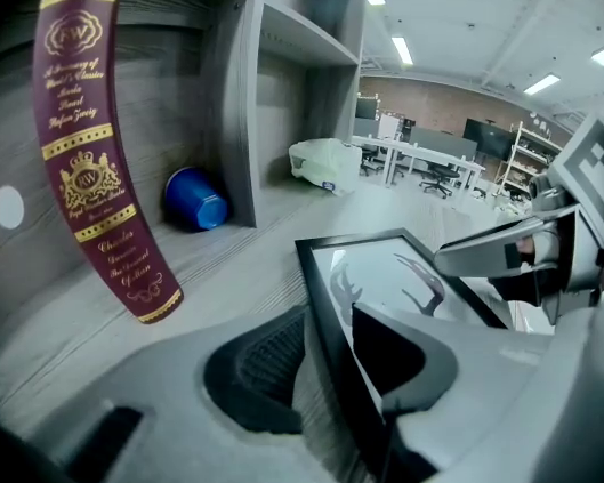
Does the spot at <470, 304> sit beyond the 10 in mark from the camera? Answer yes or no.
no
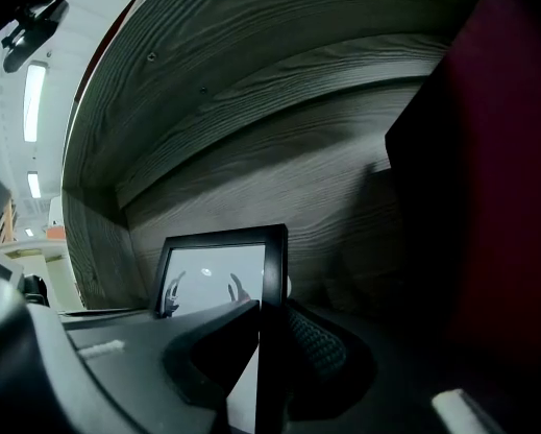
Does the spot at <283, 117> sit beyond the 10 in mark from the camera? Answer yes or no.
no
